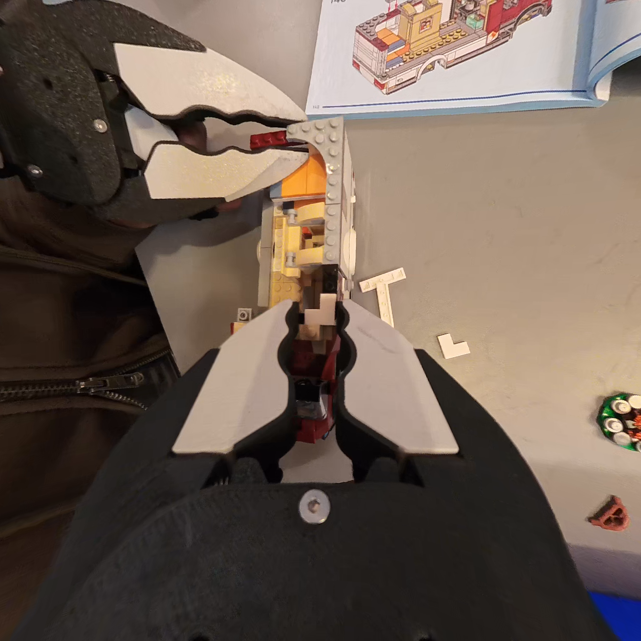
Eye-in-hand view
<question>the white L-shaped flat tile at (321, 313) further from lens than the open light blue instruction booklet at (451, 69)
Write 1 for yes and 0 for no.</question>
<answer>0</answer>
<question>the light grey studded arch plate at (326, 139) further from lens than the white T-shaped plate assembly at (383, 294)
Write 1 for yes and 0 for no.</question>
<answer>0</answer>
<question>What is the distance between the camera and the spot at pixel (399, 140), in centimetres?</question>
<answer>20.1 cm</answer>
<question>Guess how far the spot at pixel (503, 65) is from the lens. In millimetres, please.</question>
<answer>182 mm</answer>
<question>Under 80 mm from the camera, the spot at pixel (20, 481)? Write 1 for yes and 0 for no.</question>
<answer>0</answer>
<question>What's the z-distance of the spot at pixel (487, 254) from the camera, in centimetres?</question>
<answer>18.2 cm</answer>
